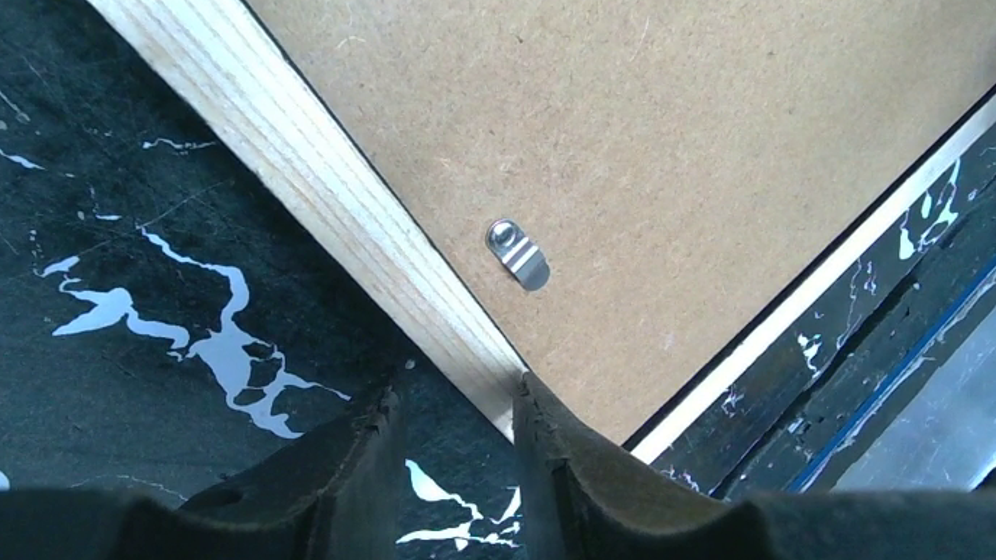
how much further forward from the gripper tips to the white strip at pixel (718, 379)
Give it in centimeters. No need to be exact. Around 3 centimeters forward.
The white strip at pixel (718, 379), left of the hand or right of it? Right.
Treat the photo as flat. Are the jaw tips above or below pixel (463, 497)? The jaw tips appear above pixel (463, 497) in the photo.
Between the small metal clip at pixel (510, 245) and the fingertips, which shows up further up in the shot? The small metal clip at pixel (510, 245) is further up in the shot.
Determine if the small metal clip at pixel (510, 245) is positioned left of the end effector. No.
